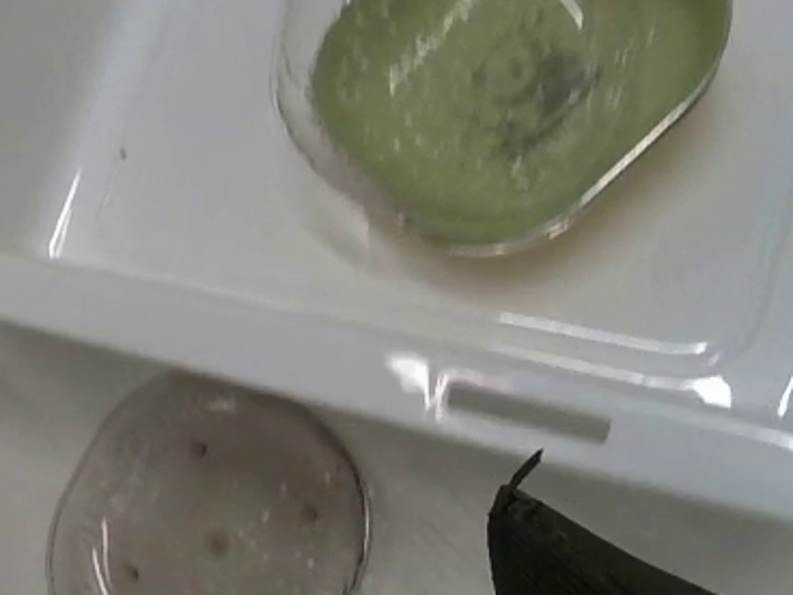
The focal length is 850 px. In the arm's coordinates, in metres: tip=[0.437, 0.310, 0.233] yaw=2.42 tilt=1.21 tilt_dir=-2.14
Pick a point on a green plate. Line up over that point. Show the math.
Green plate: pixel (509, 61)
Going straight down, the gripper lands at: (448, 591)
Error right in the image ≈ 0.042 m
Error up in the image ≈ 0.222 m
Image right, in the arm's axes = (cos(yaw), sin(yaw)) = (cos(2.42), sin(2.42)) = (-0.751, 0.661)
Image up, in the arm's axes = (-sin(yaw), cos(yaw)) = (-0.661, -0.751)
Move = error right * image right + error up * image up = 0.042 * (-0.751, 0.661) + 0.222 * (-0.661, -0.751) = (-0.178, -0.139) m
New position = tip + move = (0.437, 0.310) + (-0.178, -0.139) = (0.259, 0.171) m
Length of the move = sqrt((-0.178)^2 + (-0.139)^2) = 0.226 m
Lined up before moving (within 0.02 m)? 0.226 >= 0.02, so no
